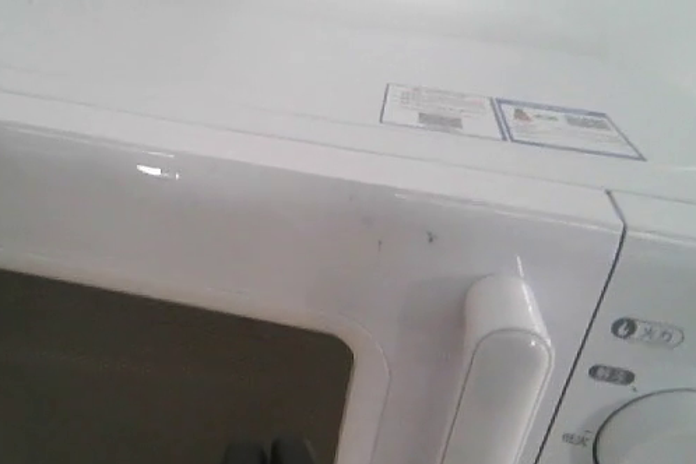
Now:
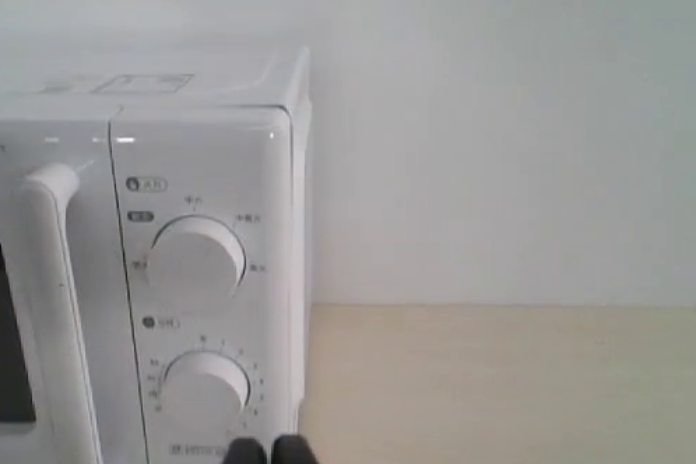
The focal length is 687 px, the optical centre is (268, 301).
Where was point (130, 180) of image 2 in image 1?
[622, 323]
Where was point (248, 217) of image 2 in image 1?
out of view
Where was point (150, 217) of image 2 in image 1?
[627, 378]
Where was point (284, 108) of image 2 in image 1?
out of view
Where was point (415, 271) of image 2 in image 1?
hidden
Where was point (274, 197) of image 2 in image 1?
out of view
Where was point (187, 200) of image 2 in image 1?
out of view
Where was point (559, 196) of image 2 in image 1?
out of view
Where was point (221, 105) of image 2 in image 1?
out of view
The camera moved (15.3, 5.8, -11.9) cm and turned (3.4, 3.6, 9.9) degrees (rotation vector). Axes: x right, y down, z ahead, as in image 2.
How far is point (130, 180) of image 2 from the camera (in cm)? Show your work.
Same point in image 1: (622, 323)
Lens distortion: small
With the camera's turn undone = (622, 323) rotated by (-3.4, -3.6, -9.9) degrees = (572, 307)
Disparity in x = 572 - 130 = 442 px
Pixels from centre = 572 - 268 = 304 px
Depth = (focal length · move right - pixels from centre · move ahead) / disparity = (687 · 15.3 - 304 · (-11.9)) / 442 = (10511.1 - (-3617.6)) / 442 = 14128.7 / 442 = 32.0 cm
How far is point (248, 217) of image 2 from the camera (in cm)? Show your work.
Same point in image 1: out of view, so can't triangulate
Depth ≈ 32.6 cm
